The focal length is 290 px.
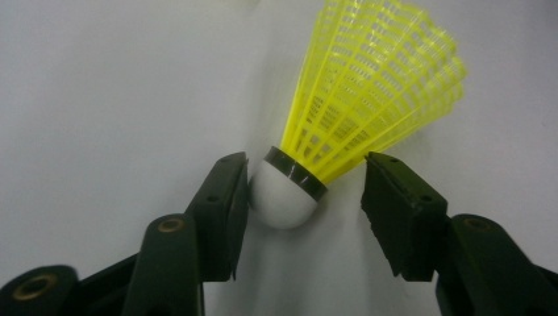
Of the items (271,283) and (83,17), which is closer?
(271,283)

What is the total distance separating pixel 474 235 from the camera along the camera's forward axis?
0.062 m

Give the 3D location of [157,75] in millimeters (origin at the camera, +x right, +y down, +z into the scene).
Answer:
(-60, -41, 140)

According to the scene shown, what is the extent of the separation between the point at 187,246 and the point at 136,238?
69 mm

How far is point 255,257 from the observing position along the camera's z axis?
0.113 m

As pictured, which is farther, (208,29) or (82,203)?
(208,29)

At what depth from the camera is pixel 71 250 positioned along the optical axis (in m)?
0.110

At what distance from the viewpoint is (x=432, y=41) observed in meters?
0.080

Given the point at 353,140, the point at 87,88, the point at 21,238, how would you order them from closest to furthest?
1. the point at 353,140
2. the point at 21,238
3. the point at 87,88

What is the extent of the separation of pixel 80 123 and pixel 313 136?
0.109m

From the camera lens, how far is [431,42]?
80 millimetres

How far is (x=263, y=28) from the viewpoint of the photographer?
0.505 feet

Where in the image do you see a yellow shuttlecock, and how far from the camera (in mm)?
(342, 119), 87 mm

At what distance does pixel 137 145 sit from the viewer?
0.416 ft

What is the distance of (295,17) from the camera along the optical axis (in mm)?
157

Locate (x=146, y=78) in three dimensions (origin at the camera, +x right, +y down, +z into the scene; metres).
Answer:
(-0.065, -0.039, 0.139)

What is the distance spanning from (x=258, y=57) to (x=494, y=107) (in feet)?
0.400
